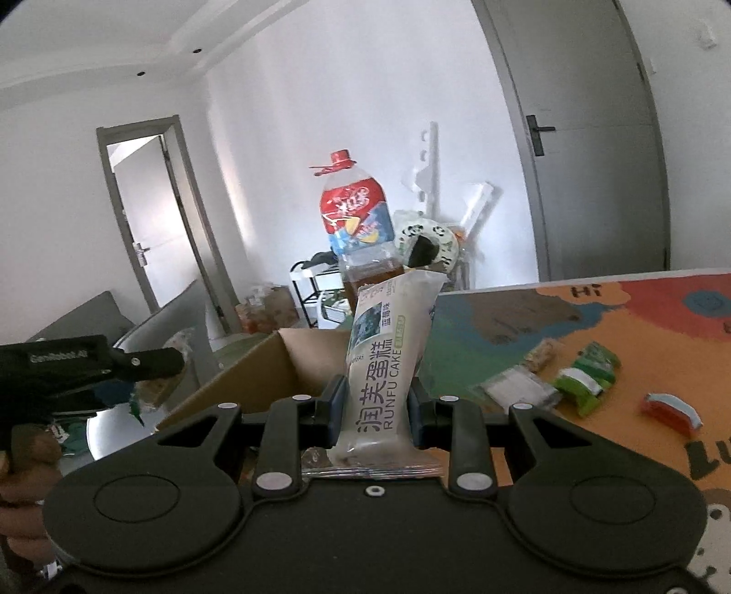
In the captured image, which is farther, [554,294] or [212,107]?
[212,107]

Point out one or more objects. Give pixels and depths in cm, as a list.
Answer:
- white cake wrapper (388, 361): 13.0 cm
- open brown cardboard box (274, 370): 38.8 cm
- printed mat (640, 320): 35.3 cm

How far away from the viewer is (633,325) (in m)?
0.352

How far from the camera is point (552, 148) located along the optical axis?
1499mm

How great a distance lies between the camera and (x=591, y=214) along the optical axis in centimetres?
155.3

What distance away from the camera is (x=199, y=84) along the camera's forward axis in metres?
2.188

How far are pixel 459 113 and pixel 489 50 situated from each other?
42.4cm

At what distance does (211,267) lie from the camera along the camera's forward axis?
8.643 ft

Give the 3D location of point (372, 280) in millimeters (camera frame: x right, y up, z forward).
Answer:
(-5, 35, 542)

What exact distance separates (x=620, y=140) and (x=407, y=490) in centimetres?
199.3

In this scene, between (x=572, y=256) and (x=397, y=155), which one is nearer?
(x=572, y=256)

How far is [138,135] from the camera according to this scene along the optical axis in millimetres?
1959

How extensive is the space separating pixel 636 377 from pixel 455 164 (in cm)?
172.2

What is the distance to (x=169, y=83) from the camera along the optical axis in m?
2.028

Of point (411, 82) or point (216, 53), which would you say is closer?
point (411, 82)

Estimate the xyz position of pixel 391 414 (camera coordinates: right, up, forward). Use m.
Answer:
(0.006, -0.039, 0.115)

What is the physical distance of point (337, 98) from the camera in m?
1.845

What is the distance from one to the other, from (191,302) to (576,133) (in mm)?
1847
